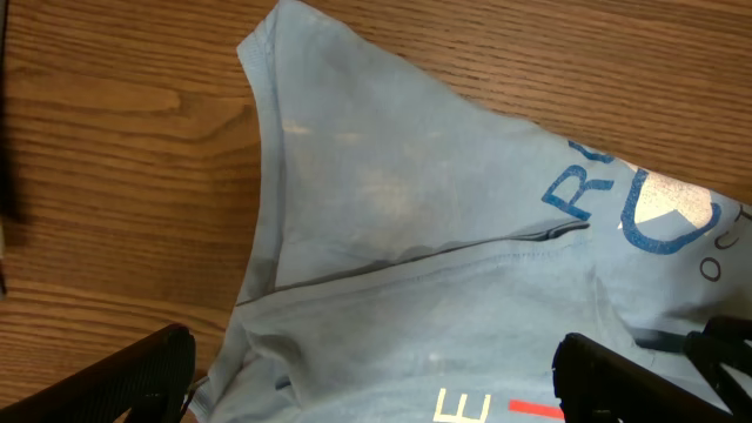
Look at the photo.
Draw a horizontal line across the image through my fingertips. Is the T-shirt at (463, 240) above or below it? Above.
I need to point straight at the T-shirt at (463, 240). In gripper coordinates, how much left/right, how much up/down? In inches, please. Right: 1.9 in, down: 1.5 in.
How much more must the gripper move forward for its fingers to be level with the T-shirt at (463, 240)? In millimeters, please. 118 mm.
